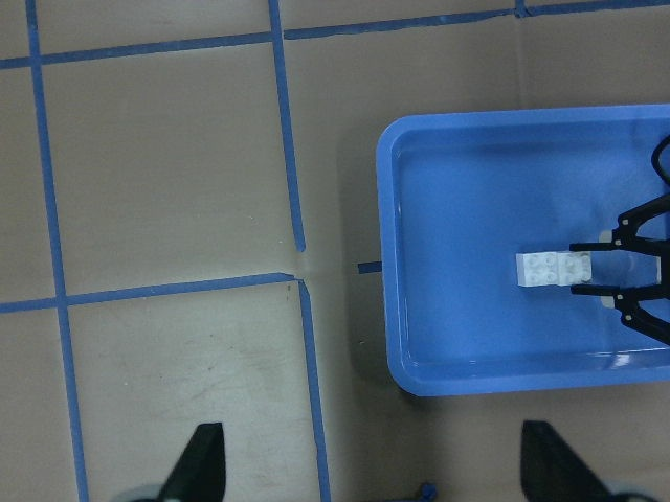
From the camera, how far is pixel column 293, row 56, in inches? around 19.1 in
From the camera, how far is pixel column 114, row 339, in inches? around 19.1 in
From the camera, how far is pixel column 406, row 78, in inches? around 19.2 in
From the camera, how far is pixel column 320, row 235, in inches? around 19.2 in
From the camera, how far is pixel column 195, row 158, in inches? around 19.1 in
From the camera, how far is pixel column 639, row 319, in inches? around 16.5 in
